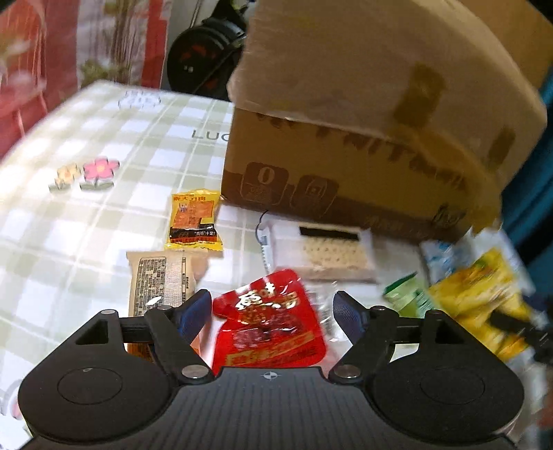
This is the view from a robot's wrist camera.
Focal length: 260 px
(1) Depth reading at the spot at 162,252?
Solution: Its depth is about 17.5 cm.
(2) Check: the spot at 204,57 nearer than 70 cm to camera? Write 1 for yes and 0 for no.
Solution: 0
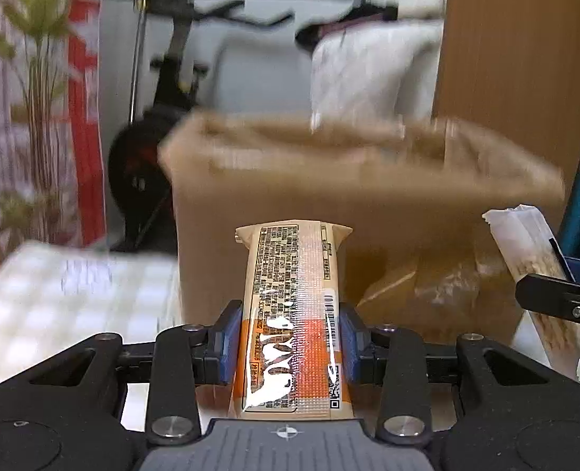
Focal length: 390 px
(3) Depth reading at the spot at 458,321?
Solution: Its depth is about 28.2 cm.
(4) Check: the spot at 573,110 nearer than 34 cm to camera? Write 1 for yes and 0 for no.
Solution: 0
